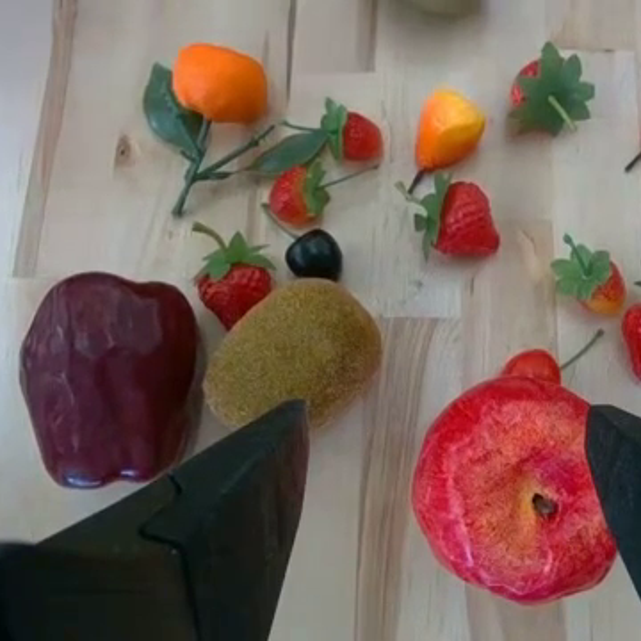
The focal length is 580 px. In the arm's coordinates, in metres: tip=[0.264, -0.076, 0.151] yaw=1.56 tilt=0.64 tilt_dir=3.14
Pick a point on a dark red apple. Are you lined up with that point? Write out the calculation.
Dark red apple: at (504, 495)
Spot straight below the gripper: (429, 459)
Error right in the picture: about 0.024 m
Error up in the picture: about -0.012 m
Picture right, in the arm's axes = (cos(yaw), sin(yaw)) = (cos(1.56), sin(1.56)) = (0.011, 1.000)
Picture up, in the arm's axes = (-sin(yaw), cos(yaw)) = (-1.000, 0.011)
Move = error right * picture right + error up * picture up = 0.024 * (0.011, 1.000) + (-0.012) * (-1.000, 0.011) = (0.012, 0.024) m
Goal = tip + move = (0.264, -0.076) + (0.012, 0.024) = (0.276, -0.052) m
Distance to move = sqrt(0.012^2 + 0.024^2) = 0.027 m
Lined up (within 0.02 m)? 0.027 >= 0.02, so no
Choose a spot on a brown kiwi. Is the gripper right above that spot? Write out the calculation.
Brown kiwi: at (298, 349)
Spot straight below the gripper: (429, 459)
Error right in the picture: about -0.046 m
Error up in the picture: about 0.040 m
Picture right, in the arm's axes = (cos(yaw), sin(yaw)) = (cos(1.56), sin(1.56)) = (0.011, 1.000)
Picture up, in the arm's axes = (-sin(yaw), cos(yaw)) = (-1.000, 0.011)
Move = error right * picture right + error up * picture up = -0.046 * (0.011, 1.000) + 0.040 * (-1.000, 0.011) = (-0.041, -0.046) m
Goal = tip + move = (0.264, -0.076) + (-0.041, -0.046) = (0.223, -0.122) m
Distance to move = sqrt((-0.041)^2 + (-0.046)^2) = 0.062 m
Lined up (within 0.02 m)? 0.062 >= 0.02, so no
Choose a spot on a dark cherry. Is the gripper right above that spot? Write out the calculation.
Dark cherry: at (314, 259)
Spot straight below the gripper: (429, 459)
Error right in the picture: about -0.047 m
Error up in the picture: about 0.088 m
Picture right, in the arm's axes = (cos(yaw), sin(yaw)) = (cos(1.56), sin(1.56)) = (0.011, 1.000)
Picture up, in the arm's axes = (-sin(yaw), cos(yaw)) = (-1.000, 0.011)
Move = error right * picture right + error up * picture up = -0.047 * (0.011, 1.000) + 0.088 * (-1.000, 0.011) = (-0.089, -0.046) m
Goal = tip + move = (0.264, -0.076) + (-0.089, -0.046) = (0.175, -0.122) m
Distance to move = sqrt((-0.089)^2 + (-0.046)^2) = 0.100 m
Lined up (within 0.02 m)? 0.100 >= 0.02, so no
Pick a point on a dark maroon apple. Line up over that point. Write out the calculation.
Dark maroon apple: at (109, 353)
Spot straight below the gripper: (429, 459)
Error right in the picture: about -0.114 m
Error up in the picture: about 0.038 m
Picture right, in the arm's axes = (cos(yaw), sin(yaw)) = (cos(1.56), sin(1.56)) = (0.011, 1.000)
Picture up, in the arm's axes = (-sin(yaw), cos(yaw)) = (-1.000, 0.011)
Move = error right * picture right + error up * picture up = -0.114 * (0.011, 1.000) + 0.038 * (-1.000, 0.011) = (-0.039, -0.114) m
Goal = tip + move = (0.264, -0.076) + (-0.039, -0.114) = (0.225, -0.190) m
Distance to move = sqrt((-0.039)^2 + (-0.114)^2) = 0.120 m
Lined up before moving (within 0.02 m)? 0.120 >= 0.02, so no
